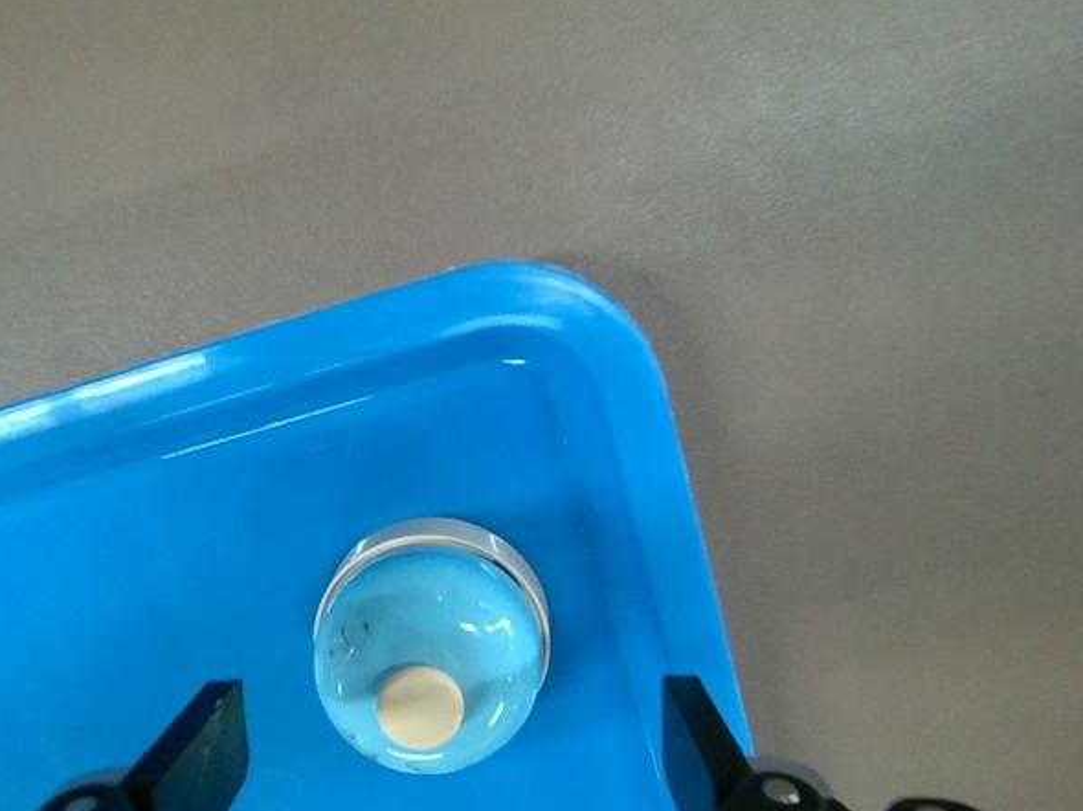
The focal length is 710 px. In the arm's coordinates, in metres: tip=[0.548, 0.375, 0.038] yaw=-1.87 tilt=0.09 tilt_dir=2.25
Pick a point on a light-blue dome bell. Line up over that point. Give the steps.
Light-blue dome bell: at (430, 646)
Going straight down, the gripper lands at: (452, 690)
Offset right in the picture ≈ -0.005 m
Offset up in the picture ≈ 0.010 m
Picture right, in the arm's axes = (cos(yaw), sin(yaw)) = (cos(-1.87), sin(-1.87)) = (-0.295, -0.956)
Picture up, in the arm's axes = (-sin(yaw), cos(yaw)) = (0.956, -0.295)
Move = offset right × picture right + offset up × picture up = -0.005 × (-0.295, -0.956) + 0.010 × (0.956, -0.295) = (0.011, 0.002) m
New position = tip + move = (0.548, 0.375) + (0.011, 0.002) = (0.559, 0.377) m
Distance to move = √(0.011² + 0.002²) = 0.011 m
Lined up already (within 0.02 m)? 0.011 < 0.02, so yes
